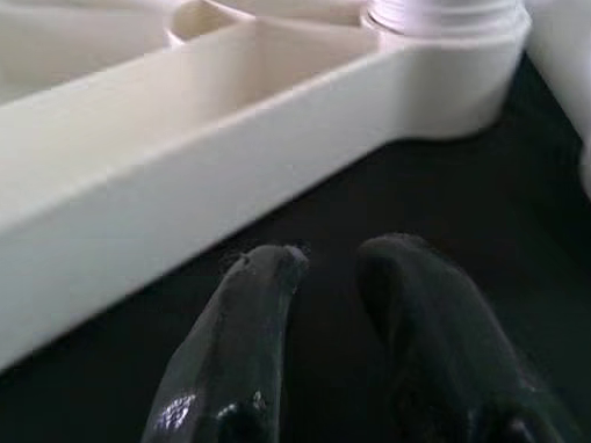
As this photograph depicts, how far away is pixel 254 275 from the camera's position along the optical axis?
3.08 inches

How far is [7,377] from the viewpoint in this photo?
0.11 m

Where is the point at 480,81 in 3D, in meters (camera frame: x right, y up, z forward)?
(0.060, 0.046, 0.152)

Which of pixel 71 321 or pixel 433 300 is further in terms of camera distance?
pixel 71 321

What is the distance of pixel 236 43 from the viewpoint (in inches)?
6.65

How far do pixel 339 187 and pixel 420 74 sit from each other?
45mm

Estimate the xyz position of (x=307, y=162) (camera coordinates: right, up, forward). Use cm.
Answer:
(0.3, 1.8, 14.2)

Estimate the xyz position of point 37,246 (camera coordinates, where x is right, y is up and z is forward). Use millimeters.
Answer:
(-53, -5, 97)

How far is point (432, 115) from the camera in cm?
16.0

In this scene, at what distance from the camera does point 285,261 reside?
8.5 centimetres

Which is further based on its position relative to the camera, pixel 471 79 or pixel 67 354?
pixel 471 79

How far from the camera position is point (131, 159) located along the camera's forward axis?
0.10 m

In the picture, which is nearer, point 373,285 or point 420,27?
point 373,285

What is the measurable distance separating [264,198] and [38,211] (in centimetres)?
6.1

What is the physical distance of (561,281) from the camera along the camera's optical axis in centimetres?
11.9

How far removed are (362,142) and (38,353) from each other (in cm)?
11.1

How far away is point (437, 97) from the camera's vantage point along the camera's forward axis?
15.6 centimetres

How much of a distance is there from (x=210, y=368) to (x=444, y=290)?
35 mm

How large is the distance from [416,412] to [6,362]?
0.303ft

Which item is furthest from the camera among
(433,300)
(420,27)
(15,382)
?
(420,27)

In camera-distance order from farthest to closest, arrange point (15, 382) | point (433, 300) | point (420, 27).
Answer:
1. point (420, 27)
2. point (15, 382)
3. point (433, 300)

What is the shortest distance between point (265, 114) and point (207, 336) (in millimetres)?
68

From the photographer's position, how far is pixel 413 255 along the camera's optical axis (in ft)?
0.26
